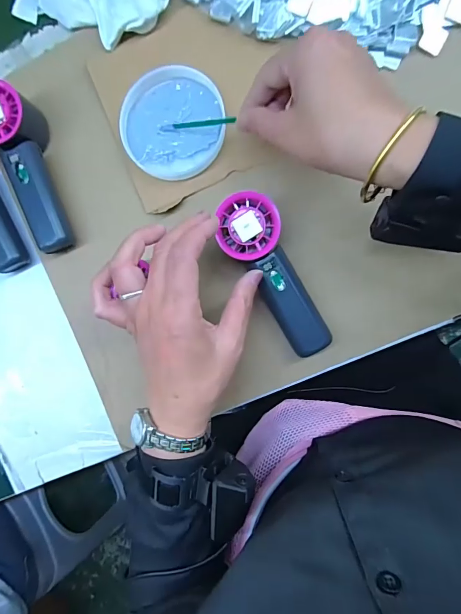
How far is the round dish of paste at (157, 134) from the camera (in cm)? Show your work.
Edge pixels: (171, 65), (171, 181)
Physical size ≈ 11.3 cm
Size in the image = 181 - 65 = 116 px
Focal length ≈ 380 px
Depth = focal length × physical size / size in the image = 380 × 11.3 / 116 = 37.0 cm
